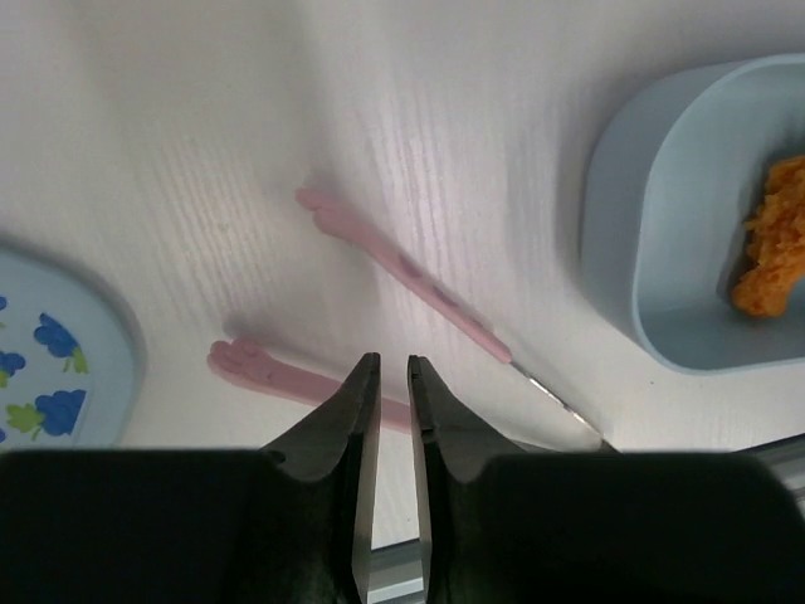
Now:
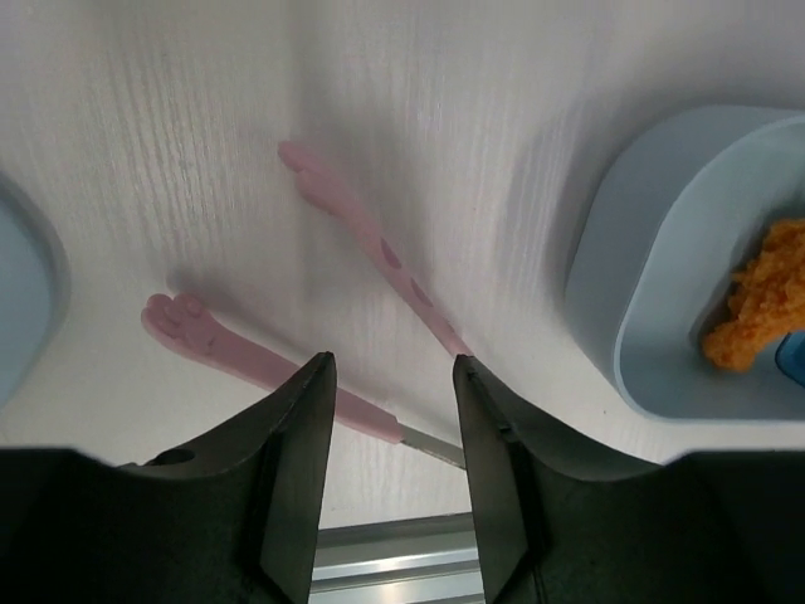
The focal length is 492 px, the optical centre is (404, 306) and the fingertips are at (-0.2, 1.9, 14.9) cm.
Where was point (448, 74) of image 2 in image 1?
[428, 102]
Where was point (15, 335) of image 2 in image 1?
[109, 397]
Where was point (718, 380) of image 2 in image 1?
[757, 328]
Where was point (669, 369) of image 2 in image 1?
[702, 326]
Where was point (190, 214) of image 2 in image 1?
[234, 268]
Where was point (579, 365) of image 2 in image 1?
[615, 341]
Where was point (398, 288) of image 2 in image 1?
[423, 297]
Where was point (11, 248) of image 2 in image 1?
[97, 324]
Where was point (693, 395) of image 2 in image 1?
[731, 347]
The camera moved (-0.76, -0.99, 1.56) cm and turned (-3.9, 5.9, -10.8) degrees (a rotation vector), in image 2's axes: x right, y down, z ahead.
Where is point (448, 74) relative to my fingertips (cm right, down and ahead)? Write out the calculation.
In image 1: (428, 102)
Lens distortion: small
With the camera's turn undone = (428, 102) rotated by (3.9, -5.9, 10.8) degrees = (420, 66)
Shift in x = 420 - 448 = -28 px
Pixels from centre = 420 - 404 = 16 px
Depth = (focal length × move right - pixels from centre × move ahead) / shift = (492 × (-0.76) - 16 × 1.56) / (-28) = (-373.92 - 24.96) / (-28) = -398.88 / (-28) = 14.2 cm
Right of the camera = (x - centre x) × depth / focal length = (448 - 404) × 14.2 / 492 = 1.3 cm
Down from the camera = (y - centre y) × depth / focal length = (74 - 306) × 14.2 / 492 = -6.7 cm
Offset = (right, down, depth) - fingertips = (1.3, -6.7, 14.2) - (-0.2, 1.9, 14.9) = (1.5, -8.6, -0.7) cm
Between the fingers? no
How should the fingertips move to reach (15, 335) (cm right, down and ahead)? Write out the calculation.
In image 1: (109, 397)
Lens distortion: small
With the camera's turn undone = (109, 397) rotated by (3.9, -5.9, 10.8) degrees = (28, 303)
Shift in y = 303 - 335 = -32 px
Pixels from centre = 303 - 306 = -3 px
Depth = (focal length × move down - pixels from centre × move ahead) / shift = (492 × (-0.99) - (-3) × 1.56) / (-32) = (-487.08 - (-4.68)) / (-32) = -482.4 / (-32) = 15.1 cm
Right of the camera ≈ -12.1 cm
Down from the camera ≈ 0.9 cm
Offset = (right, down, depth) - fingertips = (-12.1, 0.9, 15.1) - (-0.2, 1.9, 14.9) = (-11.9, -1.0, 0.2) cm
Between the fingers? no
